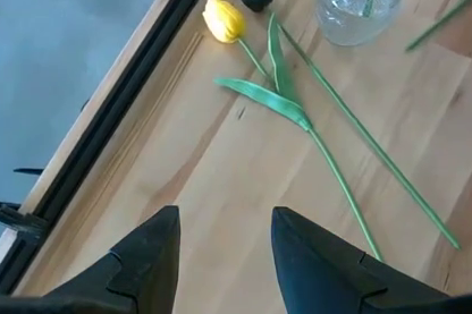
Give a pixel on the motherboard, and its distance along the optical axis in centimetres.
not in this picture
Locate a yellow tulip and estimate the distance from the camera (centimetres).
column 225, row 20, 36.7 cm
